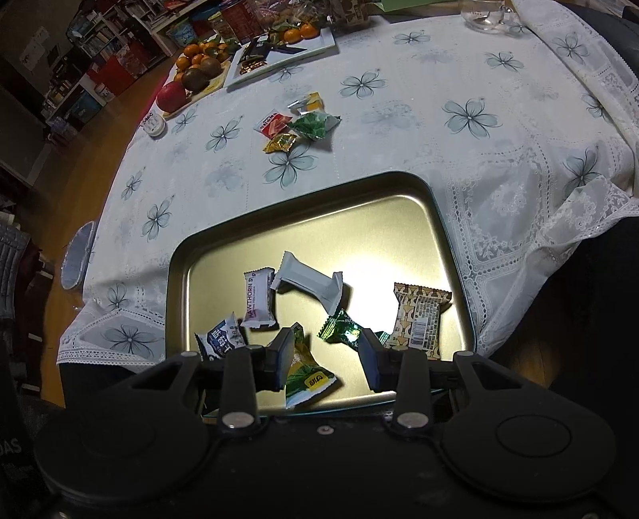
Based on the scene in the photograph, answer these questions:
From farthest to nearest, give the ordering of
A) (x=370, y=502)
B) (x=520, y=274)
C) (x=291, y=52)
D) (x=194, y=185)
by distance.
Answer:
(x=291, y=52), (x=194, y=185), (x=520, y=274), (x=370, y=502)

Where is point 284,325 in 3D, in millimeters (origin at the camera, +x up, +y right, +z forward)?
(-62, -42, 288)

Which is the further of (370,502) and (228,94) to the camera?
(228,94)

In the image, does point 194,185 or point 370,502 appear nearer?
point 370,502

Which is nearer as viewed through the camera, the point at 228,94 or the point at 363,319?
the point at 363,319

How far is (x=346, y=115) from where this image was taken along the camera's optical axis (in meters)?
0.384

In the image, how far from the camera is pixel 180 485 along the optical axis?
35 millimetres

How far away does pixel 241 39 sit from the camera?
60.3 cm

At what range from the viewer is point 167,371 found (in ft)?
0.255

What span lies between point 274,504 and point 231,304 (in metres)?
0.297

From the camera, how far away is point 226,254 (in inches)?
13.52

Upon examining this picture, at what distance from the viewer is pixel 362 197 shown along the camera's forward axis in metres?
0.307

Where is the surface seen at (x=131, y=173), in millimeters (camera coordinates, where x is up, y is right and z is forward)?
(199, -441, 545)

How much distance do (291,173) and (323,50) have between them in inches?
12.72

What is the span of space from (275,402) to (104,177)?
1.764m

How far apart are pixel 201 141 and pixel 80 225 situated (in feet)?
4.476

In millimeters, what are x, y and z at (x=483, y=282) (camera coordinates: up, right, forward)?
(-20, 153, 266)

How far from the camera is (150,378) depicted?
0.232ft

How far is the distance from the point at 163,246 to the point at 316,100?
31.7 centimetres

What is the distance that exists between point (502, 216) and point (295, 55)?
47.8 cm

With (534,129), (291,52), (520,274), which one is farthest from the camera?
(291,52)

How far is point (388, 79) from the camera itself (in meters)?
0.393

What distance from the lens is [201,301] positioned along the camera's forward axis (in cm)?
33.0
